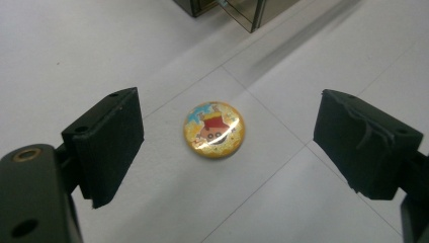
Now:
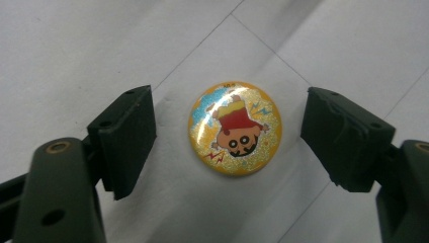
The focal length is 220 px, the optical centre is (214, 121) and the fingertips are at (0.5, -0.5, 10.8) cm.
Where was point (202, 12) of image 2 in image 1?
[204, 63]
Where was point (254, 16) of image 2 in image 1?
[235, 68]
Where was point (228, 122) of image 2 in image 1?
[209, 123]
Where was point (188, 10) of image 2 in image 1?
[195, 62]
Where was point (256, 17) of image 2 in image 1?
[236, 68]
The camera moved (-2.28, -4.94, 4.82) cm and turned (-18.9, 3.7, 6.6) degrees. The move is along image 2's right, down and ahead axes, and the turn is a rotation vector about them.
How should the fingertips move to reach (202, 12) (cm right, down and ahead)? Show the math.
Same point in image 1: (204, 63)
Lens distortion: small
With the camera's turn undone = (204, 63) rotated by (18.9, -3.7, -6.6) degrees = (174, -23)
Shift in y = -23 - 12 = -35 px
Pixels from centre = -23 - 121 = -144 px
Depth = (focal length * move down - pixels from centre * move ahead) / shift = (220 * (-4.94) - (-144) * 4.82) / (-35) = (-1086.8 - (-694.08)) / (-35) = -392.72 / (-35) = 11.2 cm
Right of the camera = (x - centre x) * depth / focal length = (202 - 214) * 11.2 / 220 = -0.6 cm
Down from the camera = (y - centre y) * depth / focal length = (12 - 121) * 11.2 / 220 = -5.5 cm
From the fingertips = (right, down, depth) - fingertips = (-0.6, -5.5, 11.2) - (0.5, -0.5, 10.8) = (-1.1, -5.0, 0.4) cm
Between the fingers? no
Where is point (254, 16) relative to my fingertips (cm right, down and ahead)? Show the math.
Same point in image 1: (235, 68)
Lens distortion: small
With the camera's turn undone = (235, 68) rotated by (18.9, -3.7, -6.6) degrees = (211, -20)
Shift in x = 211 - 254 = -43 px
Pixels from centre = 211 - 214 = -3 px
Depth = (focal length * move right - pixels from centre * move ahead) / shift = (220 * (-2.28) - (-3) * 4.82) / (-43) = (-501.6 - (-14.46)) / (-43) = -487.14 / (-43) = 11.3 cm
Right of the camera = (x - centre x) * depth / focal length = (254 - 214) * 11.3 / 220 = 2.1 cm
Down from the camera = (y - centre y) * depth / focal length = (16 - 121) * 11.3 / 220 = -5.4 cm
From the fingertips = (right, down, depth) - fingertips = (2.1, -5.4, 11.3) - (0.5, -0.5, 10.8) = (1.6, -4.9, 0.5) cm
Between the fingers? no
